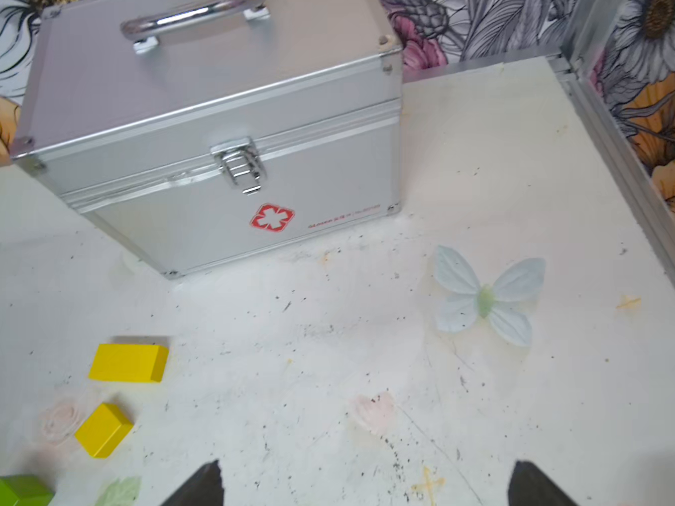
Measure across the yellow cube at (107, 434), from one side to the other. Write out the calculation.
Actual span: about 3.3 cm
Edges: (89, 417), (118, 444)
Apparent span = sqrt((118 - 89)^2 + (444 - 417)^2) = 40 px
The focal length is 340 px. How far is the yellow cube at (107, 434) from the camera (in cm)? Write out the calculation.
Depth = focal length * actual span / apparent span = 340 * 3.3 / 40 = 28.1 cm
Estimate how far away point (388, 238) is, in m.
0.35
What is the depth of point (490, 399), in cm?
28.1
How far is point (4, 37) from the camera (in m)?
0.36
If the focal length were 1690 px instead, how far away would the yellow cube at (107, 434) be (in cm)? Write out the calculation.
Depth = focal length * actual span / apparent span = 1690 * 3.3 / 40 = 139.4 cm
